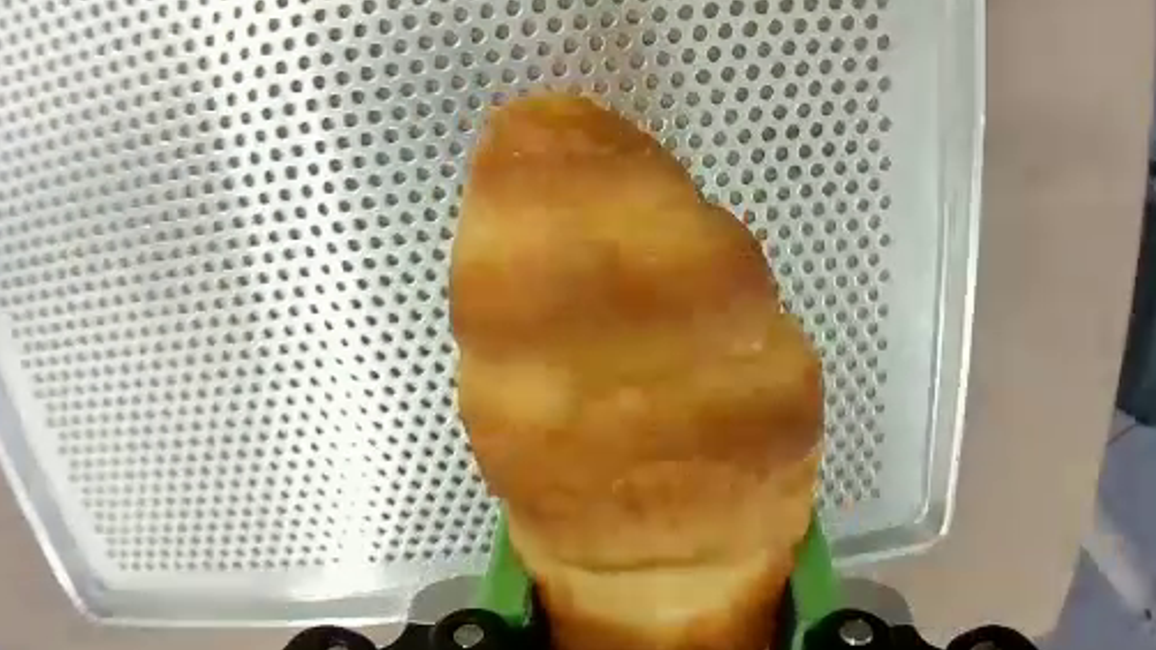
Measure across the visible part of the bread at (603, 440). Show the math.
Physical size ≈ 4.8 cm
Edge pixels: (488, 481), (817, 366)
Size in the image = sqrt((817 - 488)^2 + (481 - 366)^2) = 349 px
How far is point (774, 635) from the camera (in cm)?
11.7
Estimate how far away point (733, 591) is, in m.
0.11
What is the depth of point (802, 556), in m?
0.12
